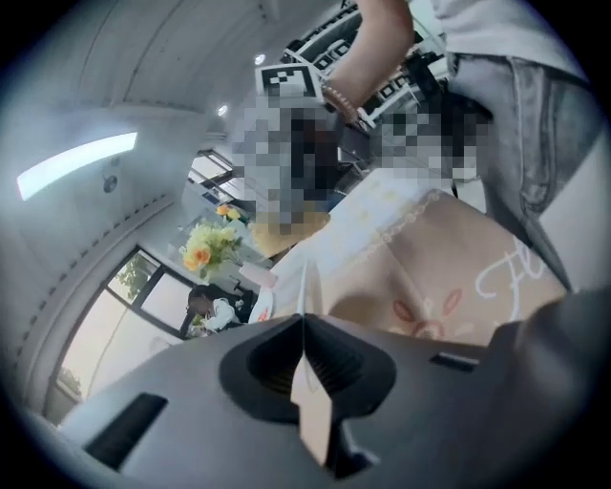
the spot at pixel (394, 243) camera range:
20.8cm
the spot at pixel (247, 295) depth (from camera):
201.0cm
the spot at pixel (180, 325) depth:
160.3cm
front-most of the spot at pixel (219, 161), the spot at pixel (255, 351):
The spot at pixel (255, 351)
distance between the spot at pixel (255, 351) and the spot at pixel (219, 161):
475.9cm
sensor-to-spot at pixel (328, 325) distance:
8.9cm
